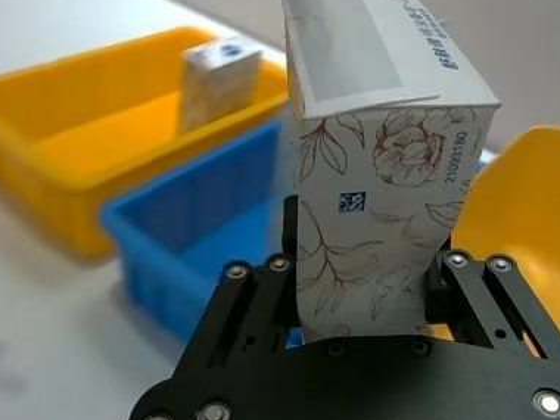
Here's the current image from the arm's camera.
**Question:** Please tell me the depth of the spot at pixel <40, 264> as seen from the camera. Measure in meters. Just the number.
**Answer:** 0.447

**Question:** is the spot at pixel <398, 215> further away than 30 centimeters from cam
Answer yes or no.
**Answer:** no

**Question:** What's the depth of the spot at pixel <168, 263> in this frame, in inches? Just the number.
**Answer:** 14.0

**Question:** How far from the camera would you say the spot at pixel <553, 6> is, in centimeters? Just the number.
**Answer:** 44.5

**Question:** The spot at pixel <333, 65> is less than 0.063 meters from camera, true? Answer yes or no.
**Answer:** no

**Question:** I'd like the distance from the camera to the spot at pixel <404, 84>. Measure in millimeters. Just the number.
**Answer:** 110

